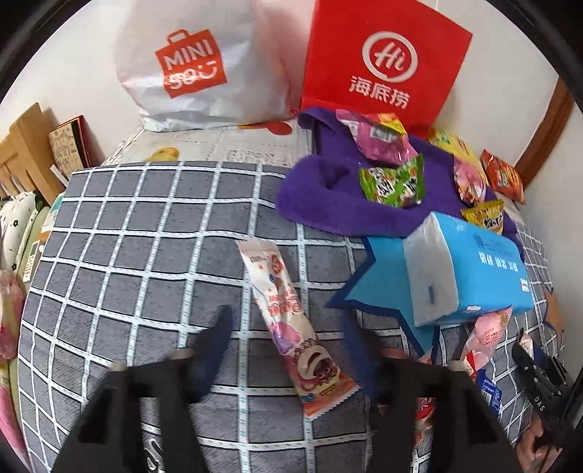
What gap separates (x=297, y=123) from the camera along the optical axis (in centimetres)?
32.2

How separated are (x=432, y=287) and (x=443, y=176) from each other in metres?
0.254

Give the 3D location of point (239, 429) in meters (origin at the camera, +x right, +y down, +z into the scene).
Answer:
(-0.029, 0.109, 0.104)

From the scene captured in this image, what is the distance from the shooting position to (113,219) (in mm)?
172

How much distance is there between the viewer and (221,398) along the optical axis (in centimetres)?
11.6

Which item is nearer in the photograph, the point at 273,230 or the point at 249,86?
the point at 273,230

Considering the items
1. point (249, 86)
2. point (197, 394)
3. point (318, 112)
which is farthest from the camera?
point (318, 112)

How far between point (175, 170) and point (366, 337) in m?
0.226

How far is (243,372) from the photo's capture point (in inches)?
5.03

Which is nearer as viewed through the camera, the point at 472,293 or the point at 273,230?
the point at 472,293

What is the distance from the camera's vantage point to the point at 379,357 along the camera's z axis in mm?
77

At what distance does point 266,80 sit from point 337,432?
0.382 meters

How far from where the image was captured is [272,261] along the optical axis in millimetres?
161

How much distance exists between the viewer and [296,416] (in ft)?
0.375

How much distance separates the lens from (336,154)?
0.261m

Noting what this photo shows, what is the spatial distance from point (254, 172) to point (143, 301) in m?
0.160

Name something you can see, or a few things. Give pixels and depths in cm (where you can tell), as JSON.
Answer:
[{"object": "long snack bar", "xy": [292, 320], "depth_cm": 13.6}, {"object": "grey checked bed cover", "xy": [128, 255], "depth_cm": 15.9}, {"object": "red paper bag", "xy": [383, 62]}]

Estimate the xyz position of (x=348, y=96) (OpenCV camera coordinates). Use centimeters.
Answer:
(9.2, -23.3, 26.6)
